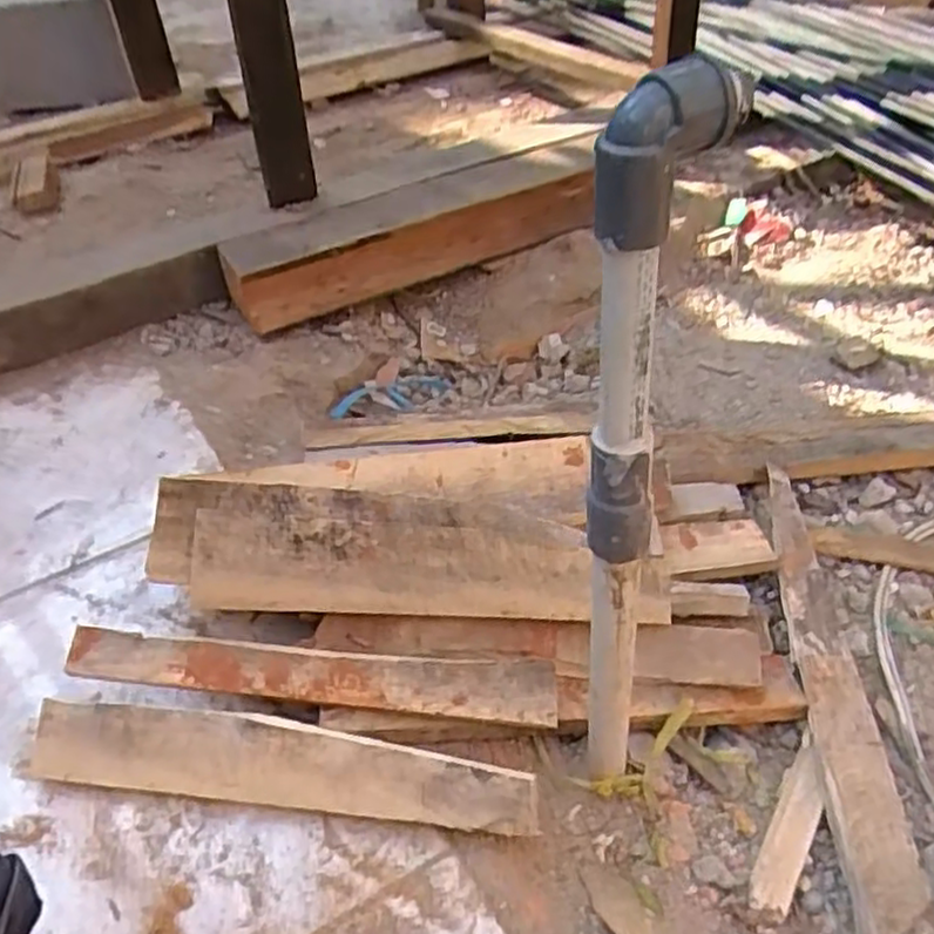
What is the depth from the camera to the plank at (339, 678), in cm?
59.4
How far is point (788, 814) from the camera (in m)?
0.579
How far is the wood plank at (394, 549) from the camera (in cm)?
63.1
